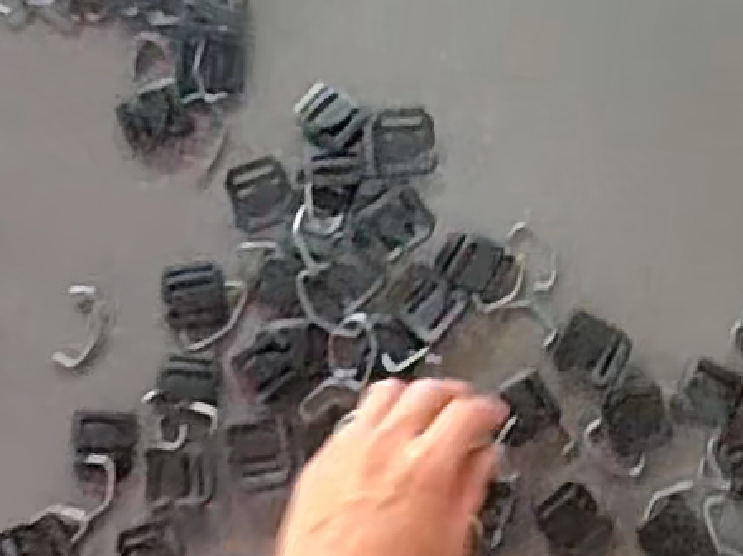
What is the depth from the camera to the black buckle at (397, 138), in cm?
54.5
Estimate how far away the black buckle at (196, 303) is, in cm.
53.6
